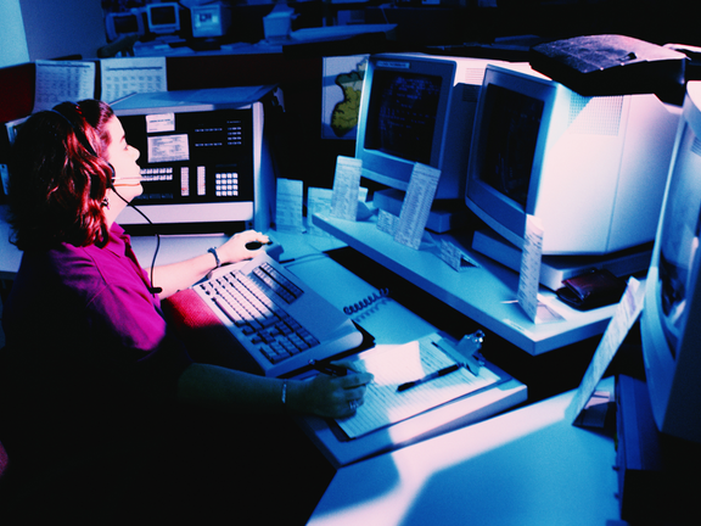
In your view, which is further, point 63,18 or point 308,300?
point 63,18

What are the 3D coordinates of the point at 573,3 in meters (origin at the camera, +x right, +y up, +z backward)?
(0.88, 1.03, -2.13)

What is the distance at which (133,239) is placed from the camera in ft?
5.86

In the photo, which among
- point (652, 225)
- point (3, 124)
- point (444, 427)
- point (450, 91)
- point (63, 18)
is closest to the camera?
point (444, 427)

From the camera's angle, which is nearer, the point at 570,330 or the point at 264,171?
the point at 570,330

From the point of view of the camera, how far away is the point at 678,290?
67 cm

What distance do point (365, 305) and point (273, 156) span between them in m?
0.82

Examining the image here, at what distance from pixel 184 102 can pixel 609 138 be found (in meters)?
1.31

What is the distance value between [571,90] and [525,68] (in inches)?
9.7

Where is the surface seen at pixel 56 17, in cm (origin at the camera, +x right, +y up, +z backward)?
(-230, 192, -396)

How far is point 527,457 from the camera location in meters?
0.88

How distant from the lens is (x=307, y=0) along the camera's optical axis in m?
4.21

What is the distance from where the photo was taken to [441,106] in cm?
133

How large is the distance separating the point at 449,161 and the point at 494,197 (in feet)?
0.66

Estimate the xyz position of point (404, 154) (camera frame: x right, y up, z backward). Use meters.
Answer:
(0.15, 0.31, -1.49)

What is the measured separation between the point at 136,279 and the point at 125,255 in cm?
13

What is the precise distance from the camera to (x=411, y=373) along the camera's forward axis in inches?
40.8

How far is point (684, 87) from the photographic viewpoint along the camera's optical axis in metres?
0.95

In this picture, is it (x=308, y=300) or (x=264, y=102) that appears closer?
(x=308, y=300)

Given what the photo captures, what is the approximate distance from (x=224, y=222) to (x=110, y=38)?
459 centimetres

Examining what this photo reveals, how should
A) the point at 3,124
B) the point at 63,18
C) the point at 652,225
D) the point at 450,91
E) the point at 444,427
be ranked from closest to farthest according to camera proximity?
the point at 444,427 < the point at 652,225 < the point at 450,91 < the point at 3,124 < the point at 63,18

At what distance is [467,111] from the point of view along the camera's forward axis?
133 centimetres

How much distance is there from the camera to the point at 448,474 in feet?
2.77
